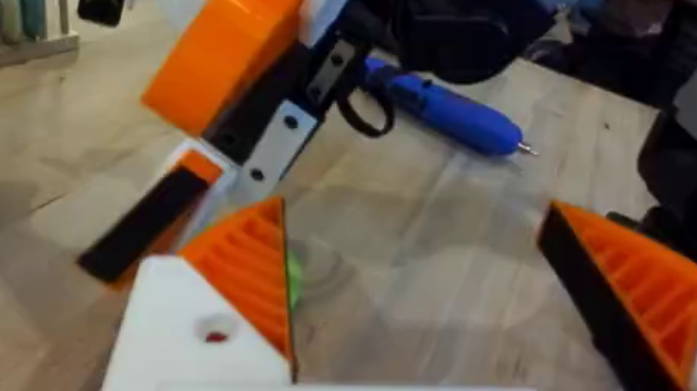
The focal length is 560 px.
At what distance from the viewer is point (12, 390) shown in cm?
27.2

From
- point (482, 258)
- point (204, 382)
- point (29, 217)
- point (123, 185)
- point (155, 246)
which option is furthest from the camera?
point (482, 258)

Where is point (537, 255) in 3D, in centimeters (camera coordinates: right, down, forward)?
(16.0, 5.2, 49.9)

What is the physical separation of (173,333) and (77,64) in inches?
21.23

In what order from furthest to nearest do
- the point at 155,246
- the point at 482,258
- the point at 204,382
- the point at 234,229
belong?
the point at 482,258 > the point at 155,246 > the point at 234,229 > the point at 204,382

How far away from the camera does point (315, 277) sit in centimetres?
40.1

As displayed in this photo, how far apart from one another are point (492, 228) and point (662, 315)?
1.278ft

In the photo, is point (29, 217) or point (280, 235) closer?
point (280, 235)

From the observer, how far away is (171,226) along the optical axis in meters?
0.22

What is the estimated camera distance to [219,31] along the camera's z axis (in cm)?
15.5

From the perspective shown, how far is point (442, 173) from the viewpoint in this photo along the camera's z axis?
57.0 centimetres

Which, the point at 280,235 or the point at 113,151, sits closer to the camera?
the point at 280,235

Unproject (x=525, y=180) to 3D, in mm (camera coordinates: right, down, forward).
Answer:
(182, -15, 604)

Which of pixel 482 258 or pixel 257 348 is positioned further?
pixel 482 258

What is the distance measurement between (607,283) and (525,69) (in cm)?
81.5

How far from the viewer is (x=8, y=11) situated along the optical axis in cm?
47.9

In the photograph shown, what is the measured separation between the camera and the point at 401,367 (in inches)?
14.15

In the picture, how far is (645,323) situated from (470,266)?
13.21 inches

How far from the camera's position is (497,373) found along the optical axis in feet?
1.25

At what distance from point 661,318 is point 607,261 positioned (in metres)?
0.02

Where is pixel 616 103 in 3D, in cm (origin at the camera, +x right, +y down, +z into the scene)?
(39.5, -13.8, 87.4)

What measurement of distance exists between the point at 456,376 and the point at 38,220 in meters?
0.30

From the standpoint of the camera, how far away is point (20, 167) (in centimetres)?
40.7
